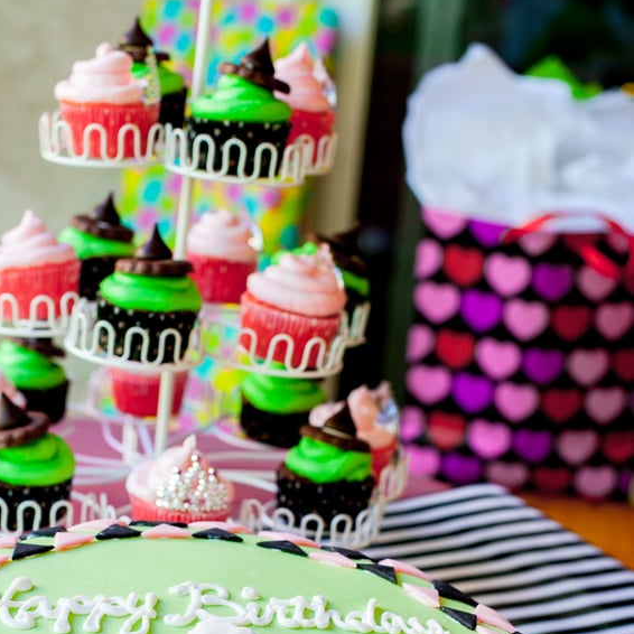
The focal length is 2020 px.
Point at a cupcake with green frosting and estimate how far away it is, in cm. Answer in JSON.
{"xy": [148, 306], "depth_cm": 131.3}
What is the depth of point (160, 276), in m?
1.316
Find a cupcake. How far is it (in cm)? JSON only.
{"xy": [20, 468], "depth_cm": 130.2}
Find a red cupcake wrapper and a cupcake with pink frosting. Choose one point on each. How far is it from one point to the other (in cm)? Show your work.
Red cupcake wrapper: pixel (288, 327), depth ≈ 136.6 cm
Cupcake with pink frosting: pixel (294, 309), depth ≈ 135.8 cm
Offset across the image ≈ 1.2 cm
Depth offset = 136.6 - 135.8 = 0.8 cm
Straight-line distance = sqrt(offset across the image^2 + depth offset^2) = sqrt(1.2^2 + 0.8^2) = 1.4 cm
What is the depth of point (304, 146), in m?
1.391
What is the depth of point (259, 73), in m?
1.329
